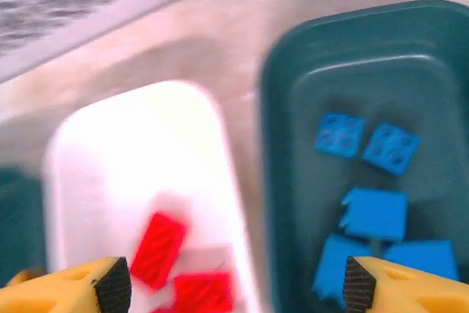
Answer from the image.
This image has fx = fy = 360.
Is the dark blue lego near column 339, row 249 inside 9 cm of the manipulator's finger tips? -> no
What is the projected distance from the fingertips to the blue block near column 392, row 147 along the approach direction, in centimetres? Leave out the unit. -> 17.3
Tool tip moves 40 cm along its heading. Still short of the red lego near column 156, row 256 afterwards? -> no
